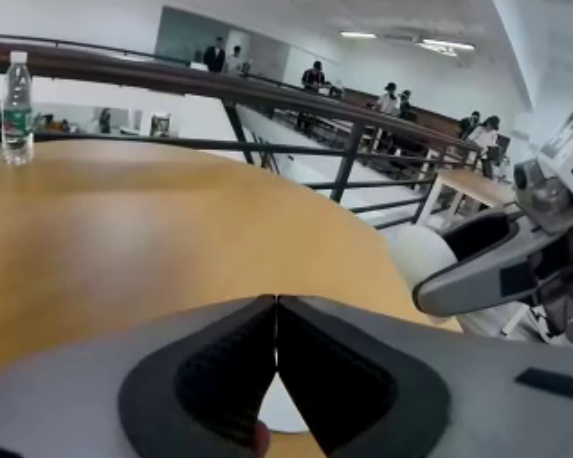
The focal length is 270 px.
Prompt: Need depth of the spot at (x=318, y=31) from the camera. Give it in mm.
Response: about 5290 millimeters

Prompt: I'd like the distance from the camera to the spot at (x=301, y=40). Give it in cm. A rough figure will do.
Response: about 546 centimeters

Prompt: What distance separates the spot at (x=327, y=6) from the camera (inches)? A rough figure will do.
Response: about 196 inches

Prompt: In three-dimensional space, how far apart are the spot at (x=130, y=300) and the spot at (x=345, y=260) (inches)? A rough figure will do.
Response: about 14 inches

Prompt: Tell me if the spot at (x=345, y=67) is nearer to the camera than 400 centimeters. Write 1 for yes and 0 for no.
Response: 0

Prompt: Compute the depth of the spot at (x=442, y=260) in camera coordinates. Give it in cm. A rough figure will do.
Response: about 19 centimeters

